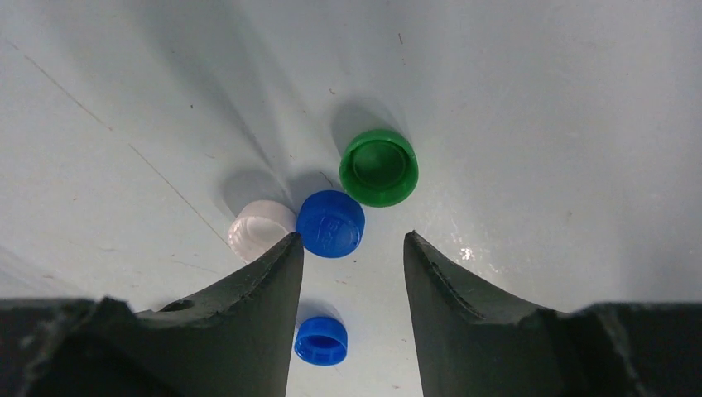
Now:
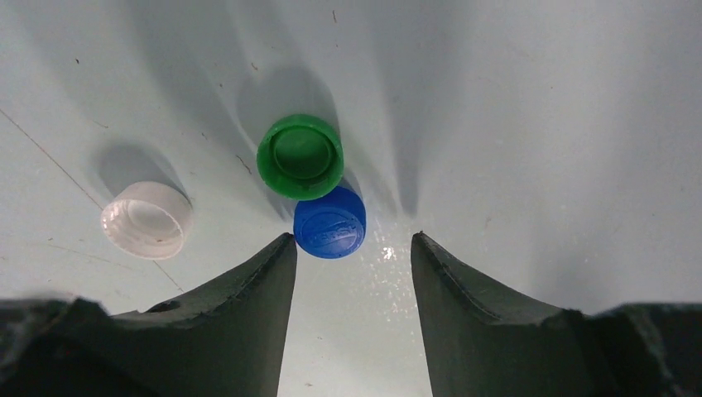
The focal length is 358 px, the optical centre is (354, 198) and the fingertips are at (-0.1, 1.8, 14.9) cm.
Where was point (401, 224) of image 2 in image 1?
[478, 224]
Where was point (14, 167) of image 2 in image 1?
[147, 197]
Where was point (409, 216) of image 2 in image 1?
[485, 215]
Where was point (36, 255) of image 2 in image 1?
[162, 269]
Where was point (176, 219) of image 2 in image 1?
[287, 230]
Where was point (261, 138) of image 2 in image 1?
[342, 153]
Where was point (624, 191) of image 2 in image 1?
out of view
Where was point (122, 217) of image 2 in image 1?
[242, 231]
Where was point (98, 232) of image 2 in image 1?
[209, 247]
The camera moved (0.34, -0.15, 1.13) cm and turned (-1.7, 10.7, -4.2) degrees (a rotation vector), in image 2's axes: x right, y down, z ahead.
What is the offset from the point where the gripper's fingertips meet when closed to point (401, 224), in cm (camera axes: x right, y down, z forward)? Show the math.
Match in image 1: (478, 224)
Lens distortion: small
With the camera's turn undone = (478, 224) rotated by (1.7, -10.7, 4.2) degrees = (405, 219)
Parallax in y = 219 - 224 = -5 px, too small to triangulate
Depth ≈ 15.7 cm
Right of the camera = (x - centre x) × depth / focal length = (401 - 354) × 15.7 / 358 = 2.1 cm
Down from the camera = (y - centre y) × depth / focal length = (224 - 198) × 15.7 / 358 = 1.1 cm
From the fingertips = (right, down, depth) - fingertips = (2.1, 1.1, 15.7) - (-0.1, 1.8, 14.9) = (2.2, -0.7, 0.8) cm
If I closed now, would that point be between the fingertips? maybe
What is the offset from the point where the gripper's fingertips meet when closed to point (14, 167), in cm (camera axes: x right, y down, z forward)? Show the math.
Match in image 1: (147, 197)
Lens distortion: small
With the camera's turn undone = (147, 197) rotated by (1.7, -10.7, 4.2) degrees = (47, 165)
Parallax in x = 47 - 14 = 33 px
Pixels from centre = 47 - 354 = -307 px
Depth = (focal length × move right - pixels from centre × move ahead) / parallax = (358 × 0.34 - (-307) × 1.13) / 33 = (121.72 - (-346.91)) / 33 = 468.63 / 33 = 14.2 cm
Right of the camera ≈ -13.7 cm
Down from the camera ≈ -1.3 cm
From the fingertips = (right, down, depth) - fingertips = (-13.7, -1.3, 14.2) - (-0.1, 1.8, 14.9) = (-13.6, -3.1, -0.7) cm
If I closed now, would that point be between the fingertips? no
